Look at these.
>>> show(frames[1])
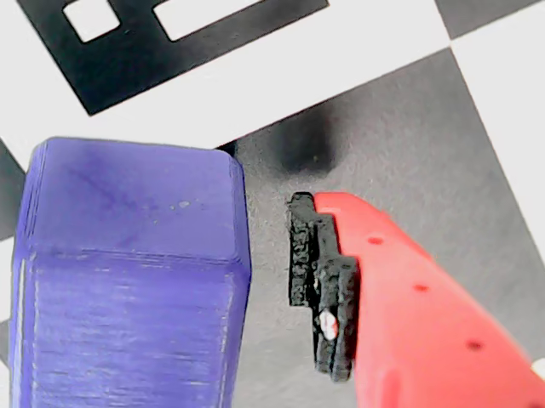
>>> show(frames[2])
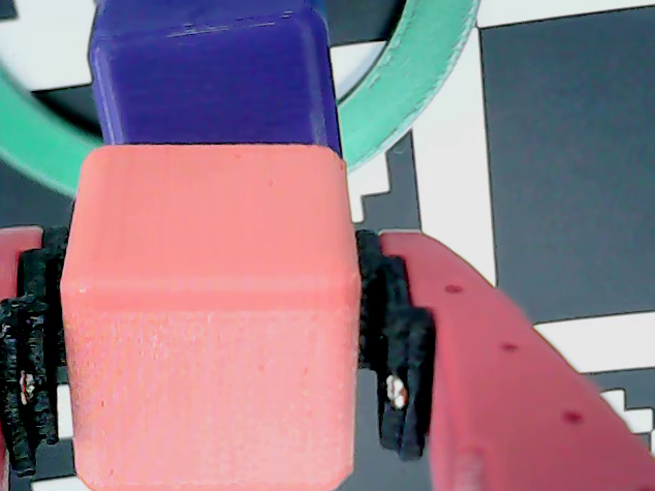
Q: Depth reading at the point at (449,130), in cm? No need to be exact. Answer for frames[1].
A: Approx. 12 cm.
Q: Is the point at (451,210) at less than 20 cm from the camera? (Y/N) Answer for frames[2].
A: Y.
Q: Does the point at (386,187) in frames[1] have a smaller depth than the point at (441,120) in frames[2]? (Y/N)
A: N.
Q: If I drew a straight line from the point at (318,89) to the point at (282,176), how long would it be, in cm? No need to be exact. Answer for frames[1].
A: Approx. 2 cm.
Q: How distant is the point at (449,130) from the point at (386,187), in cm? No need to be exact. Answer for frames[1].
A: Approx. 2 cm.
